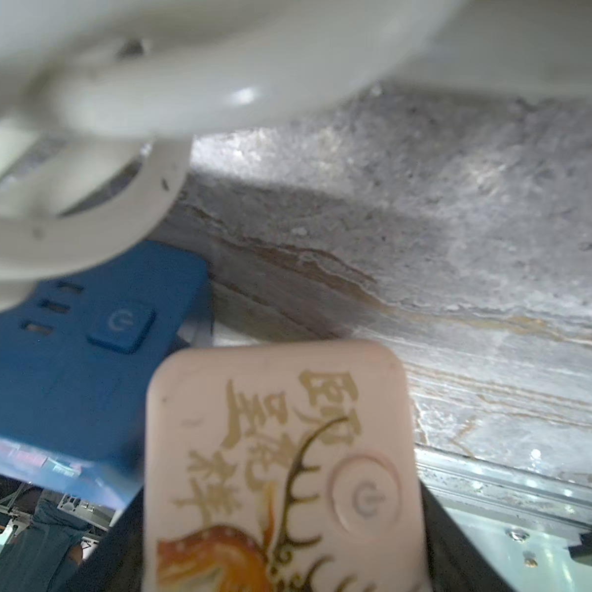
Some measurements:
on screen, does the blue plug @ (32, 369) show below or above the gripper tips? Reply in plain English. The blue plug @ (32, 369) appears above the gripper tips in the image.
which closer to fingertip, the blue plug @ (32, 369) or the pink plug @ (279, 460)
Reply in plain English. Of the two candidates, the blue plug @ (32, 369) and the pink plug @ (279, 460), the one nearest the TCP is the pink plug.
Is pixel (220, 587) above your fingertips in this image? No.
